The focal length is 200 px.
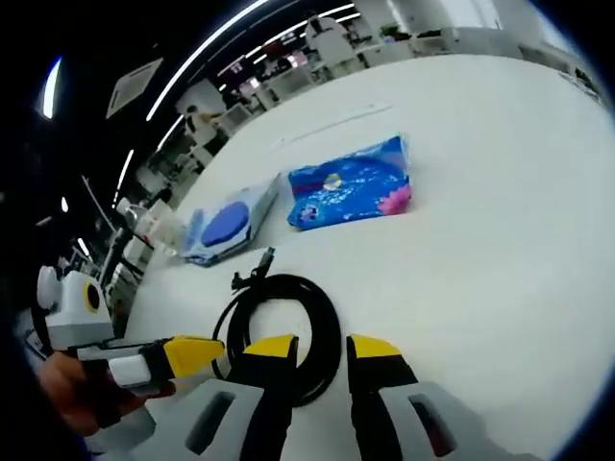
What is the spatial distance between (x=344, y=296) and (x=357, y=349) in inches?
2.40

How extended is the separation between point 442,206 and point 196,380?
0.982 feet

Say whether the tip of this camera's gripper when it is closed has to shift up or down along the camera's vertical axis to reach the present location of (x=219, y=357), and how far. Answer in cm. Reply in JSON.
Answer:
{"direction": "down", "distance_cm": 6.0}

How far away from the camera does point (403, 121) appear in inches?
9.64

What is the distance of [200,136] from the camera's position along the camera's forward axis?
8.129 feet

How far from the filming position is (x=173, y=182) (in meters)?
4.063

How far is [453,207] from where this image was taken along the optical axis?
5.48 inches

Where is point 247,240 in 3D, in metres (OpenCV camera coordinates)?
(-0.079, 0.000, 0.224)

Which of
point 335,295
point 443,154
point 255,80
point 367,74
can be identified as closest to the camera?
point 335,295

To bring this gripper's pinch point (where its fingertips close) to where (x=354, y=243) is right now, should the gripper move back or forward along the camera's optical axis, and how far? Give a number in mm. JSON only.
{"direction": "forward", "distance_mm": 41}

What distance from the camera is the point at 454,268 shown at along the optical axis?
0.115 meters

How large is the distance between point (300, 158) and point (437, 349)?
1.014 feet

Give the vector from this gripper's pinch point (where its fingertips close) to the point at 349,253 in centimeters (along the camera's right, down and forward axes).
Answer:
(1.5, -4.5, 3.8)

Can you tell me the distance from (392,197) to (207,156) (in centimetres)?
368.9

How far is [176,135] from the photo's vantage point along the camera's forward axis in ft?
11.633

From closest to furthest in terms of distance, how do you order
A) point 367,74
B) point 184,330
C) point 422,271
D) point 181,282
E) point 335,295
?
point 422,271 → point 335,295 → point 184,330 → point 181,282 → point 367,74

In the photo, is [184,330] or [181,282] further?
[181,282]

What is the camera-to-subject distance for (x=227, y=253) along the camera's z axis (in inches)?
9.59

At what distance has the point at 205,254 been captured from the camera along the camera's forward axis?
276 mm

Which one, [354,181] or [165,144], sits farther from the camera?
[165,144]

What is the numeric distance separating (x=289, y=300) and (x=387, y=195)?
126 mm

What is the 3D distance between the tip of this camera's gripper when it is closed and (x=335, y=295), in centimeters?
2.7

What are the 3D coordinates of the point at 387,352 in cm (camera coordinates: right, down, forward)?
(3.2, 5.1, 8.0)

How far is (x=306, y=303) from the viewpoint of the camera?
5.92 inches

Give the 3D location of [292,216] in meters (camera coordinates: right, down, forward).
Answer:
(-0.025, -0.025, 0.214)

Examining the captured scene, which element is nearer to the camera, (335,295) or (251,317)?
(335,295)

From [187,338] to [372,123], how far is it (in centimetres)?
35.8
